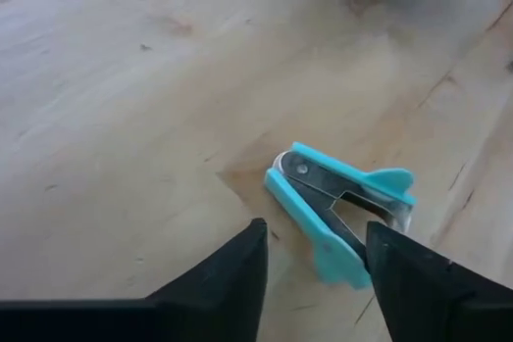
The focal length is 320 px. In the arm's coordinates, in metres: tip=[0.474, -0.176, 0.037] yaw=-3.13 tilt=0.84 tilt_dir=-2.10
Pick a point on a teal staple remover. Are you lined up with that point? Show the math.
Teal staple remover: pixel (311, 180)
Spot straight below the gripper: (318, 234)
Gap right in the image: about -0.004 m
Gap up in the image: about 0.019 m
Image right, in the arm's axes = (cos(yaw), sin(yaw)) = (cos(-3.13), sin(-3.13)) = (-1.000, -0.012)
Image up, in the arm's axes = (-sin(yaw), cos(yaw)) = (0.012, -1.000)
Move = gap right * image right + gap up * image up = -0.004 * (-1.000, -0.012) + 0.019 * (0.012, -1.000) = (0.004, -0.019) m
Target = tip + move = (0.474, -0.176) + (0.004, -0.019) = (0.478, -0.195) m
Length of the move = sqrt(0.004^2 + (-0.019)^2) = 0.019 m
Lined up (within 0.02 m)? 0.019 < 0.02, so yes
